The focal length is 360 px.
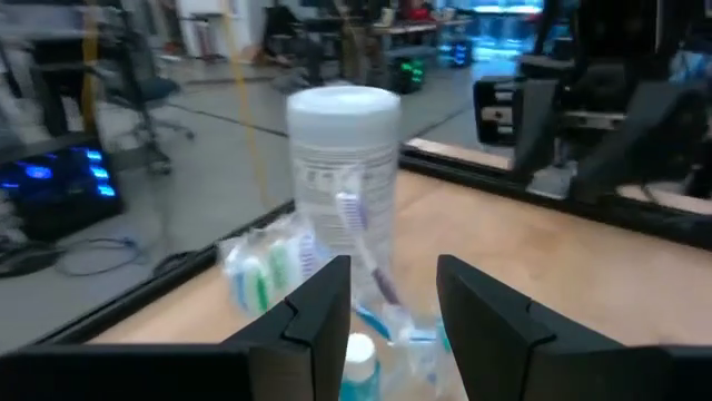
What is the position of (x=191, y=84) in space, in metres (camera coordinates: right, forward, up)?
(-2.353, 5.042, 1.686)

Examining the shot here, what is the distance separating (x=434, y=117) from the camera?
3557 millimetres

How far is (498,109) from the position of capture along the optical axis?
0.901 ft

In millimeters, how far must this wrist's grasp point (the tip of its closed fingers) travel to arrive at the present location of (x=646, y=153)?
165

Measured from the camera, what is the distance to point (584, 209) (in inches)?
20.73

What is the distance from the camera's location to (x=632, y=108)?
18.5 cm

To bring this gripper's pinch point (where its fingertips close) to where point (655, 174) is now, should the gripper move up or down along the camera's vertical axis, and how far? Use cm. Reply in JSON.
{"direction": "up", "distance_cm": 3.5}

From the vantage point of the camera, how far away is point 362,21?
159.72 inches

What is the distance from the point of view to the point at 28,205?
1.834 meters

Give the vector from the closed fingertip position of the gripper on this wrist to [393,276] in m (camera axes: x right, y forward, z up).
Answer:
(0.030, 0.312, -0.066)

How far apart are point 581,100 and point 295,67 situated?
182.85 inches

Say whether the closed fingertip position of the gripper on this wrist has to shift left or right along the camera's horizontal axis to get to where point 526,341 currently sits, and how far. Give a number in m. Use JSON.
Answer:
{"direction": "right", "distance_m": 0.018}

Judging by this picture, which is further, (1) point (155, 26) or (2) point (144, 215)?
(1) point (155, 26)

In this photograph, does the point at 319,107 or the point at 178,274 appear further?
the point at 178,274

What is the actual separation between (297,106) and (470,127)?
3315 millimetres

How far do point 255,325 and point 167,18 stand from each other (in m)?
5.659

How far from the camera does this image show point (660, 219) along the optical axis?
48.3 centimetres

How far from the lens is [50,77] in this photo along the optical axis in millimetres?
2258

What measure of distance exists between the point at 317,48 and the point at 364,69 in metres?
0.597

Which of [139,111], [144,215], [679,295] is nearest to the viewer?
[679,295]

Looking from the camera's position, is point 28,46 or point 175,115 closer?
point 28,46

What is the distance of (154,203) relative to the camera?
7.570 feet

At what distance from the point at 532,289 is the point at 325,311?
1.286ft

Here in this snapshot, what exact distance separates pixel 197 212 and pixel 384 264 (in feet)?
6.901

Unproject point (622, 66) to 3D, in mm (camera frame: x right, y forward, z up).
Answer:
(159, 216, 83)

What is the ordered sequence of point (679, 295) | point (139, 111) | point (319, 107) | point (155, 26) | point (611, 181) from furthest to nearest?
point (155, 26) > point (139, 111) > point (679, 295) > point (319, 107) > point (611, 181)

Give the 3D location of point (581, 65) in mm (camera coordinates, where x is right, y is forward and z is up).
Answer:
(144, 231, 90)
